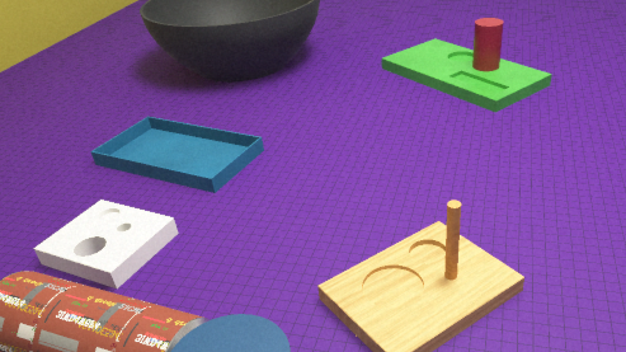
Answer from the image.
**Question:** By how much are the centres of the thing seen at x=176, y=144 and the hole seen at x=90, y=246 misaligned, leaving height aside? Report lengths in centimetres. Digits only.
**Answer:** 15.3

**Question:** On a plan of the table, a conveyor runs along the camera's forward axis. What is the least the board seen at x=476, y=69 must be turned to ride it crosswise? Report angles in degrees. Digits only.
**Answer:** 55

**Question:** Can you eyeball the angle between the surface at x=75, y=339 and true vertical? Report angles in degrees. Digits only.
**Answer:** 50

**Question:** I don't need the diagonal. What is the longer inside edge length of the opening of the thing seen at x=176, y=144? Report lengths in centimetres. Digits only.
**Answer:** 13.9

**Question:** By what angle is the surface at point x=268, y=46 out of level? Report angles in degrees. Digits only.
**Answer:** 63

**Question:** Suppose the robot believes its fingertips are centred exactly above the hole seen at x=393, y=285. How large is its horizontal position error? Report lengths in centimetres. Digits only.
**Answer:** 20.9

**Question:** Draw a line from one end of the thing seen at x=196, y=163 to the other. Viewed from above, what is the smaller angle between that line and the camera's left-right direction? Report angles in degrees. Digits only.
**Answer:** 29

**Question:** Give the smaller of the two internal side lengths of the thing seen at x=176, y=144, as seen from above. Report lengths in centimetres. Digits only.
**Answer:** 7.5

